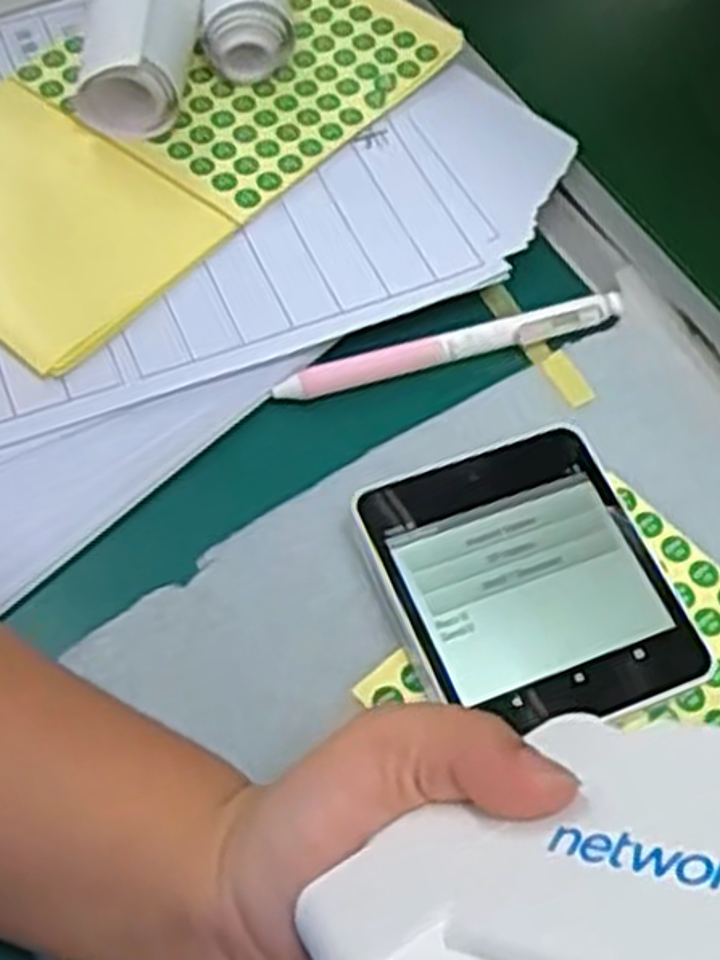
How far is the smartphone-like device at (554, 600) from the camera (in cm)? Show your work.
Edge pixels: (499, 444), (609, 719)
Physical size across the line of sight ≈ 9.4 cm
Apparent size = √((609 - 499)² + (719 - 444)²) = 296 px
Focal length ≈ 1150 px
Depth = focal length · physical size / apparent size = 1150 · 9.4 / 296 = 36.5 cm
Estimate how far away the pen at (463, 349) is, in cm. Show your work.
Edge pixels: (271, 393), (622, 304)
Physical size across the line of sight ≈ 13.4 cm
Apparent size = √((622 - 271)² + (393 - 304)²) = 362 px
Depth = focal length · physical size / apparent size = 1150 · 13.4 / 362 = 42.6 cm
